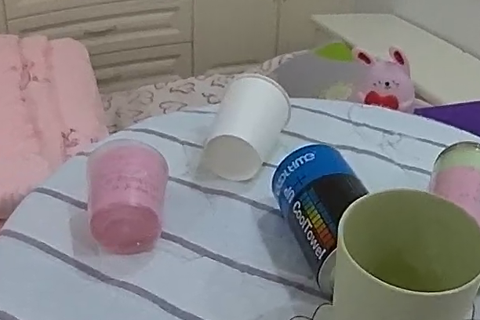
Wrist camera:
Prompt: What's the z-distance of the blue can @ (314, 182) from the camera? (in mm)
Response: Estimated at 345 millimetres.

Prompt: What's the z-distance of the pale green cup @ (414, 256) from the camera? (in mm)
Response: Estimated at 280 millimetres.

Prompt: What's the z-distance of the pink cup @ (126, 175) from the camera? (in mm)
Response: Estimated at 335 millimetres.

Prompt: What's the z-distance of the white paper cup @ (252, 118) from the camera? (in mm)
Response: Estimated at 422 millimetres.

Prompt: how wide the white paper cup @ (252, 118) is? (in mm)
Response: I'd estimate 60 millimetres.

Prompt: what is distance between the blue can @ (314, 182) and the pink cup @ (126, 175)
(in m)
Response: Around 0.137 metres.

